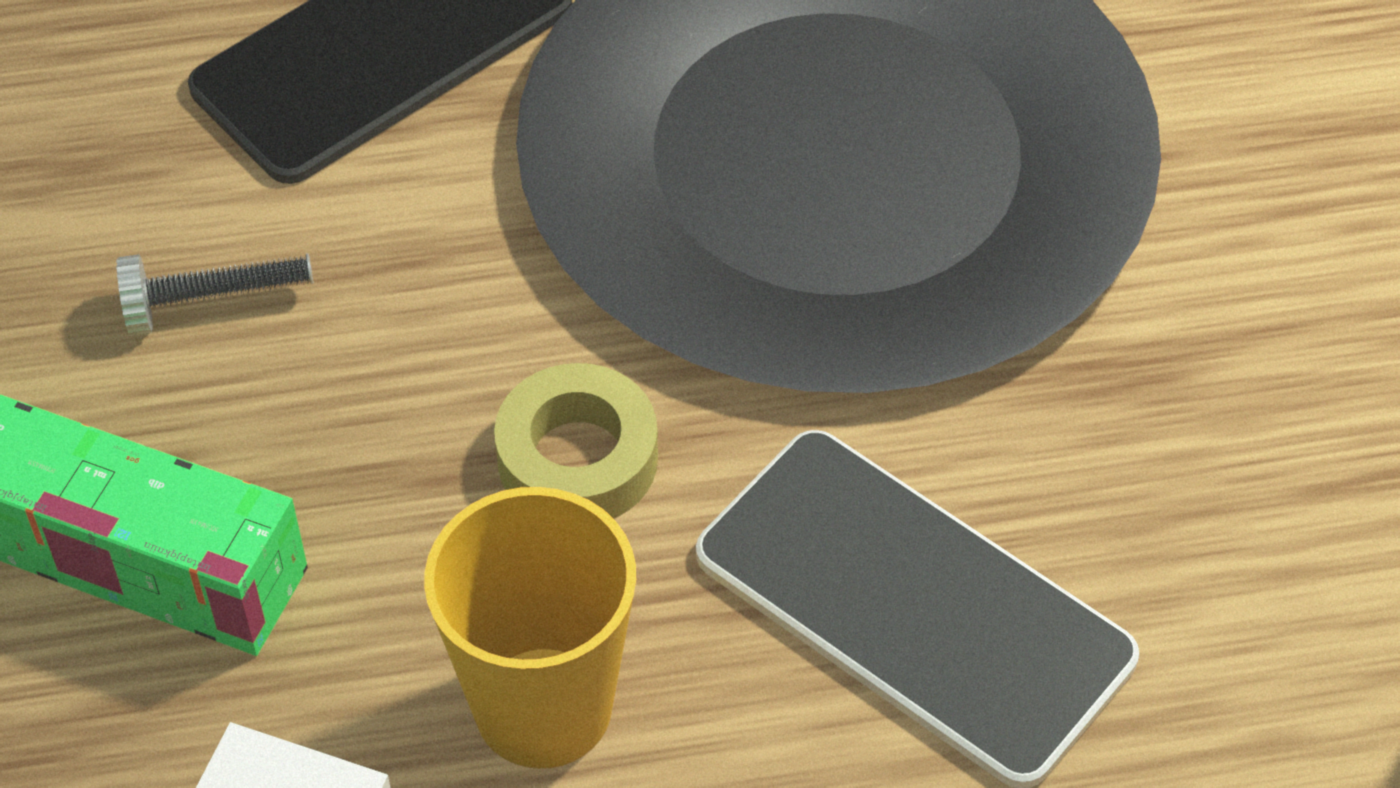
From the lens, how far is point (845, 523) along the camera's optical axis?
0.96m

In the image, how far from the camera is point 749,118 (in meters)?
1.07

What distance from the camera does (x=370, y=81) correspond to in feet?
3.52

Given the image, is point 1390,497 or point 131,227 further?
point 131,227

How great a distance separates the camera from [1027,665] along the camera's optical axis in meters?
0.92

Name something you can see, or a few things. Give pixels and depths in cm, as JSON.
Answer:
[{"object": "cup", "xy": [534, 606], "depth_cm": 91.5}, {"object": "phone", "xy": [919, 607], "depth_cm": 93.7}]

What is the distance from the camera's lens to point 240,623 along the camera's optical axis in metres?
0.92

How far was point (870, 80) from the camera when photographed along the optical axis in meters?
1.08

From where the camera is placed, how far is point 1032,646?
0.93 metres

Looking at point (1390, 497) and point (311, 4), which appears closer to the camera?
point (1390, 497)

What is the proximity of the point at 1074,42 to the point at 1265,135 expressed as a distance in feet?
0.27

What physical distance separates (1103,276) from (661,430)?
0.17 meters

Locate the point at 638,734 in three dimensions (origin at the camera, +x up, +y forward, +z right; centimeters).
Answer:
(-11.3, 91.8, -2.0)

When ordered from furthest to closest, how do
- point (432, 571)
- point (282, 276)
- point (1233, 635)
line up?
1. point (282, 276)
2. point (1233, 635)
3. point (432, 571)

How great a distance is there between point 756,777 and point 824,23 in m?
0.33

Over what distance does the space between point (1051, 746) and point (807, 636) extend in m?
0.09

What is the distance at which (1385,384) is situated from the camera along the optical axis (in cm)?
100.0

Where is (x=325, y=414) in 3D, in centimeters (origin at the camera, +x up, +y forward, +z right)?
(-0.7, 99.3, -13.5)
